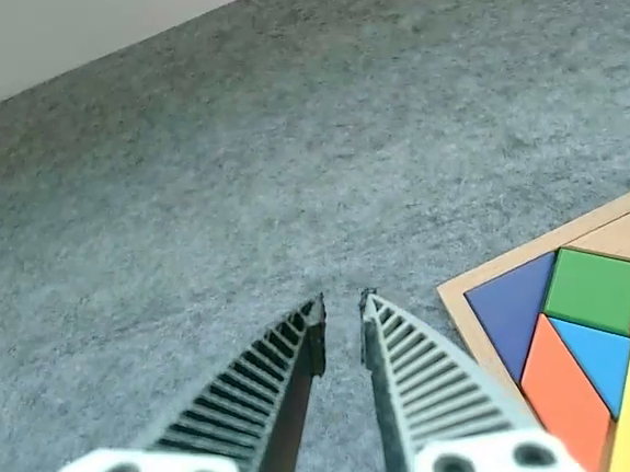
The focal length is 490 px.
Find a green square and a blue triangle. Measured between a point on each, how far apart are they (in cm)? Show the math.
Green square: pixel (593, 292), depth ≈ 22.2 cm
Blue triangle: pixel (603, 353), depth ≈ 20.8 cm
Difference in the image plane ≈ 2.4 cm
Depth difference = 22.2 - 20.8 = 1.4 cm
Straight-line distance = √(difference in the image plane² + depth difference²) = √(2.4² + 1.4²) = 2.8 cm
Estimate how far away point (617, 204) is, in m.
0.241
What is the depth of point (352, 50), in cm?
36.5
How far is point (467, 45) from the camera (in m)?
0.336
